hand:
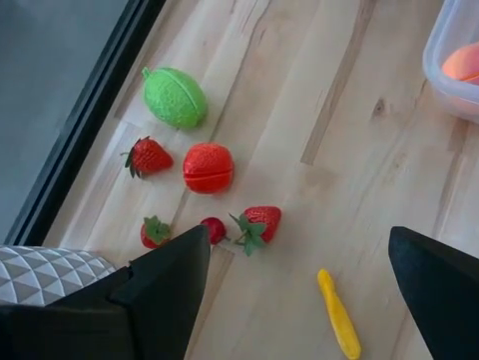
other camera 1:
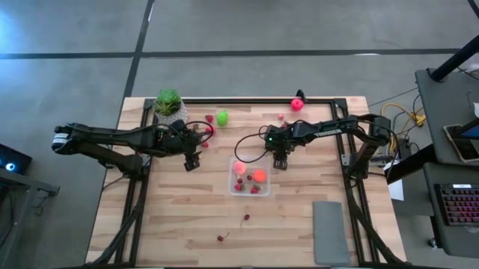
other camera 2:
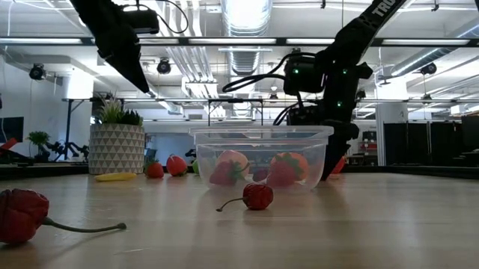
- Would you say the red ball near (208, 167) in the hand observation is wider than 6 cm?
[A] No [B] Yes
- [A]
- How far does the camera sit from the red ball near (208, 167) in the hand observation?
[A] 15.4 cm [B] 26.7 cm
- [B]
